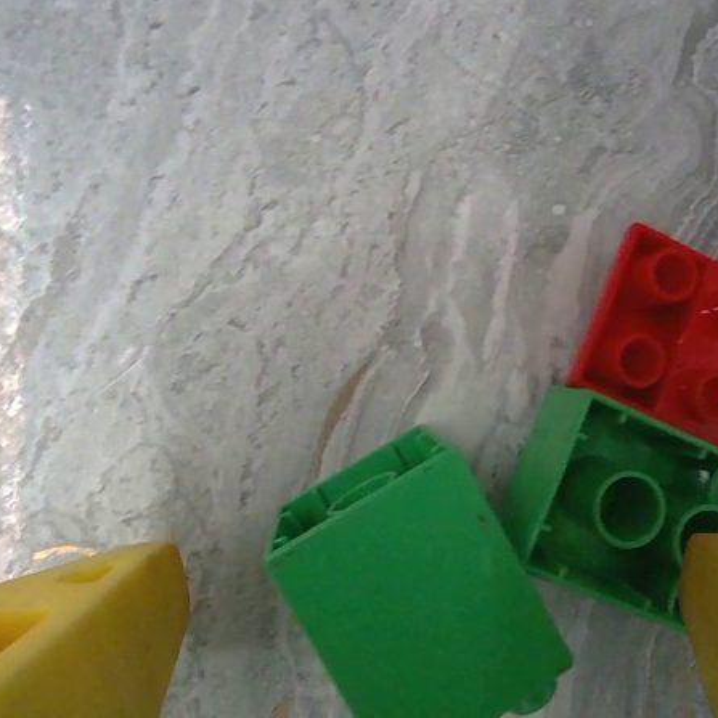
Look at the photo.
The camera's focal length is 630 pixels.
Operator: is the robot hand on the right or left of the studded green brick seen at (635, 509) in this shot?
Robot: left
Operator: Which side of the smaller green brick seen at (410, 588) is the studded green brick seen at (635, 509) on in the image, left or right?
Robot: right
